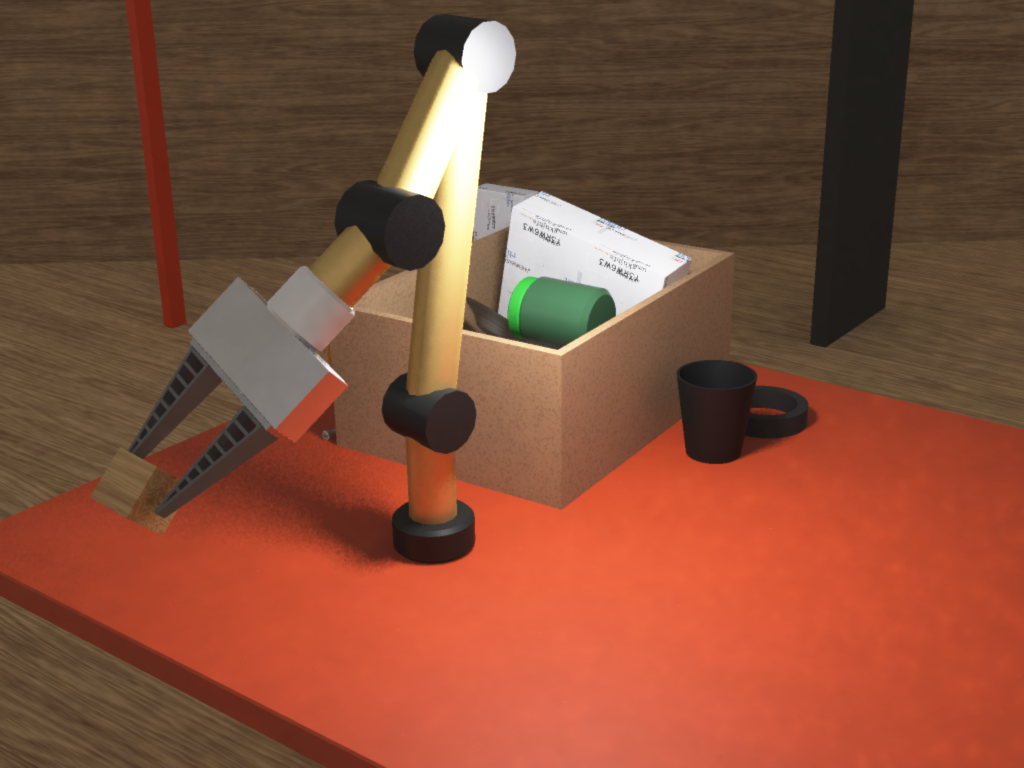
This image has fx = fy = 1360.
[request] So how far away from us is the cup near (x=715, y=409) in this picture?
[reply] Approximately 1.45 m.
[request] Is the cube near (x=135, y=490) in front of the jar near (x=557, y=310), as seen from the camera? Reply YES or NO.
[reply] YES.
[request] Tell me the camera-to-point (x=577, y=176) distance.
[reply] Approximately 4.37 m.
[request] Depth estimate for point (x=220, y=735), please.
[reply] Approximately 2.10 m.
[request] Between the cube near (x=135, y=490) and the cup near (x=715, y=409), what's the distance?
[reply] Approximately 0.65 m.
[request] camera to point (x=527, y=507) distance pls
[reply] Approximately 1.40 m.
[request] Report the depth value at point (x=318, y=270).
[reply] Approximately 1.07 m.
